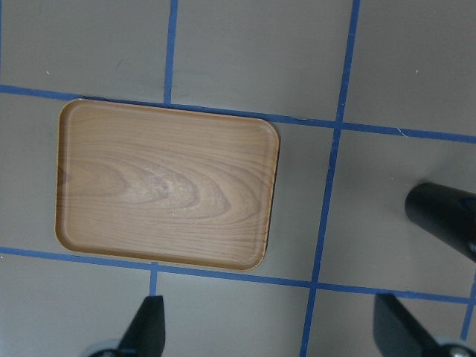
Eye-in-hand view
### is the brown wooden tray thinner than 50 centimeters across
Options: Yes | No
Yes

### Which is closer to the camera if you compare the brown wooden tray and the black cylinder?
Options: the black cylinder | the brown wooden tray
the black cylinder

